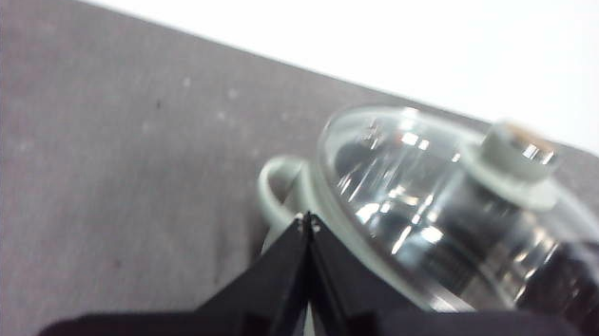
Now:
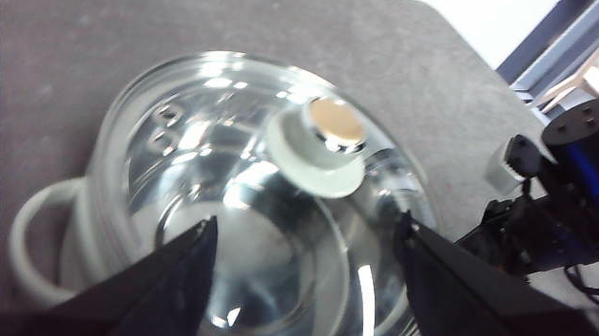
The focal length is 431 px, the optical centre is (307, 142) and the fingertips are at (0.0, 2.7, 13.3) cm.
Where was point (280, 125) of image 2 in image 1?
[475, 149]
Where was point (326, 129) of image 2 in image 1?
[521, 139]
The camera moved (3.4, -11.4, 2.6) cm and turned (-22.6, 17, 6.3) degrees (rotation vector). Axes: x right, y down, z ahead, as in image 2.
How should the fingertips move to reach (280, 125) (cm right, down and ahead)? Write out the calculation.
Same point in image 1: (475, 149)
Lens distortion: small
Corrected for the turn = (475, 149) rotated by (22.6, -17, -6.3) degrees = (336, -37)
Disparity in y = -37 - 125 = -162 px
Pixels from centre = -37 - 142 = -179 px
Depth = (focal length * move down - pixels from centre * move ahead) / disparity = (431 * (-11.4) - (-179) * 2.6) / (-162) = (-4913.4 - (-465.4)) / (-162) = -4448 / (-162) = 27.5 cm
Right of the camera = (x - centre x) * depth / focal length = (280 - 307) * 27.5 / 431 = -1.7 cm
Down from the camera = (y - centre y) * depth / focal length = (125 - 142) * 27.5 / 431 = -1.1 cm
From the fingertips = (right, down, depth) - fingertips = (-1.7, -1.1, 27.5) - (0.0, 2.7, 13.3) = (-1.7, -3.8, 14.2) cm
Between the fingers? no
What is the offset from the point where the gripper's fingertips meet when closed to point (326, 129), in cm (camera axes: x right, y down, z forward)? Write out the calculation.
Same point in image 1: (521, 139)
Lens distortion: small
Corrected for the turn = (521, 139) rotated by (22.6, -17, -6.3) degrees = (378, -50)
Disparity in y = -50 - 129 = -179 px
Pixels from centre = -50 - 142 = -192 px
Depth = (focal length * move down - pixels from centre * move ahead) / disparity = (431 * (-11.4) - (-192) * 2.6) / (-179) = (-4913.4 - (-499.2)) / (-179) = -4414.2 / (-179) = 24.7 cm
Right of the camera = (x - centre x) * depth / focal length = (326 - 307) * 24.7 / 431 = 1.1 cm
Down from the camera = (y - centre y) * depth / focal length = (129 - 142) * 24.7 / 431 = -0.7 cm
From the fingertips = (right, down, depth) - fingertips = (1.1, -0.7, 24.7) - (0.0, 2.7, 13.3) = (1.1, -3.4, 11.4) cm
Between the fingers? no
